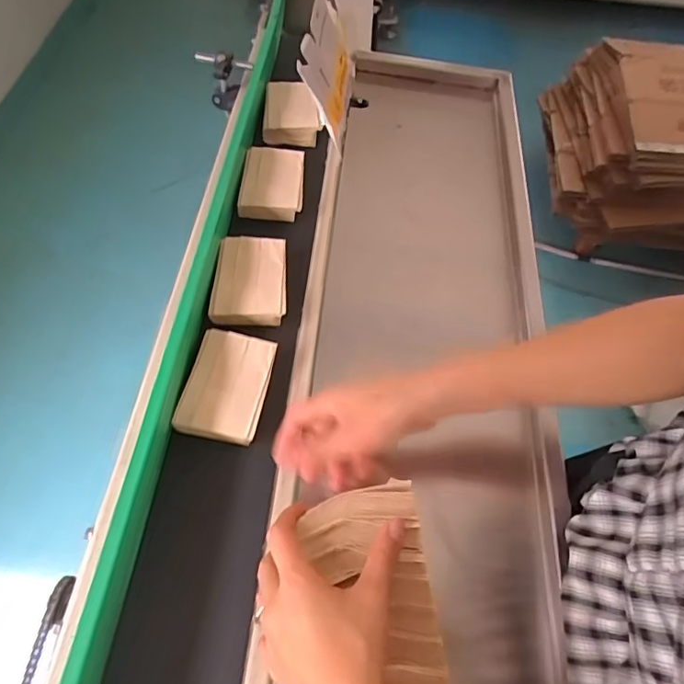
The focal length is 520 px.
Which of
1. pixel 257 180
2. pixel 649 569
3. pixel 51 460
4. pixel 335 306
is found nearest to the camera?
pixel 649 569

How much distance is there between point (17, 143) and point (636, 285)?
234.4 centimetres

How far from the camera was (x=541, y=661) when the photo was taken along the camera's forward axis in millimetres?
491

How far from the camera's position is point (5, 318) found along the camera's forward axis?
203.6 cm

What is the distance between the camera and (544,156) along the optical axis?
5.322ft

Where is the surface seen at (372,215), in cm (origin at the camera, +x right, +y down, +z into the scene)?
(6.5, -26.5, 107.1)

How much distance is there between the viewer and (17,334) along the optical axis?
207.3 centimetres

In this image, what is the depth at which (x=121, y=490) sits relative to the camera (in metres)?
0.49

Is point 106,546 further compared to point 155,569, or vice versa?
point 155,569

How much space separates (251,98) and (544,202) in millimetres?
1238

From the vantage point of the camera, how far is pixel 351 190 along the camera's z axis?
3.377 feet

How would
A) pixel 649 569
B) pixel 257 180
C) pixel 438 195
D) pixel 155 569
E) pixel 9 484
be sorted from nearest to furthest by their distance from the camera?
1. pixel 649 569
2. pixel 257 180
3. pixel 155 569
4. pixel 438 195
5. pixel 9 484

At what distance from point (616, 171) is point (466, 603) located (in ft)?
4.36

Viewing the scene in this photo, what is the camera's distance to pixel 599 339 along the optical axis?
391 millimetres

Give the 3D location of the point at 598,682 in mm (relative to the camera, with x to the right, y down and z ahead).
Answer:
(174, 228, 366)

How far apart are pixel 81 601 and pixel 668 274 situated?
6.195 feet

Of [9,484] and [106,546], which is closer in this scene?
[106,546]

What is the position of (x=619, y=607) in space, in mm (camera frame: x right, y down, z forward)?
(185, 175, 358)

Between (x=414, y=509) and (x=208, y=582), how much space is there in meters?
0.45

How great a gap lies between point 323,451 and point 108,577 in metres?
0.23

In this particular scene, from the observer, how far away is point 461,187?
40.63 inches

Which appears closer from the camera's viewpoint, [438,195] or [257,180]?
[257,180]

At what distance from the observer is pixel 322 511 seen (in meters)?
0.42
